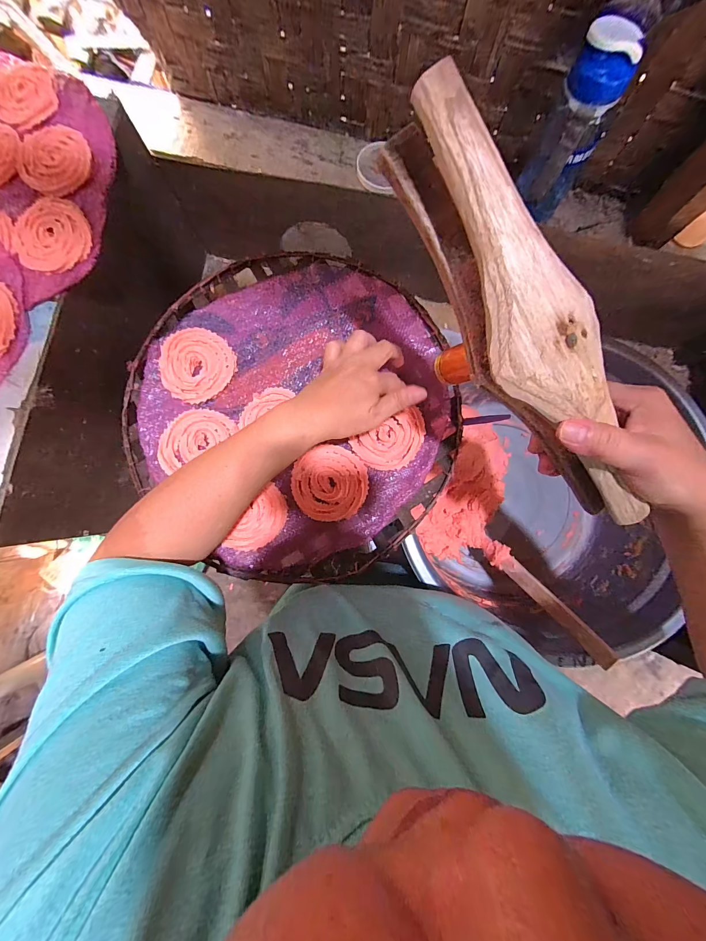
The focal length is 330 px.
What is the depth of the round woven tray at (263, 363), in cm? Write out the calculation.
Endpoints: (121, 417), (462, 417)
Actual size ≈ 39.3 cm
Size in pixels = 462 − 121 = 341 px
Depth = focal length × actual size ÷ size in pixels = 330 × 39.3 ÷ 341 = 38.0 cm
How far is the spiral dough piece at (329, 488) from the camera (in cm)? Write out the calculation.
Endpoints: (290, 483), (368, 483)
Actual size ≈ 8.7 cm
Size in pixels = 368 − 290 = 78 px
Depth = focal length × actual size ÷ size in pixels = 330 × 8.7 ÷ 78 = 36.8 cm
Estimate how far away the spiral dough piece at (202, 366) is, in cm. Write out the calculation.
Endpoints: (158, 366), (237, 366)
Actual size ≈ 9.2 cm
Size in pixels = 237 − 158 = 79 px
Depth = focal length × actual size ÷ size in pixels = 330 × 9.2 ÷ 79 = 38.4 cm
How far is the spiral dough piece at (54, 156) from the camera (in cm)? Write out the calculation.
Endpoints: (18, 161), (92, 161)
Actual size ≈ 8.3 cm
Size in pixels = 92 − 18 = 74 px
Depth = focal length × actual size ÷ size in pixels = 330 × 8.3 ÷ 74 = 37.0 cm
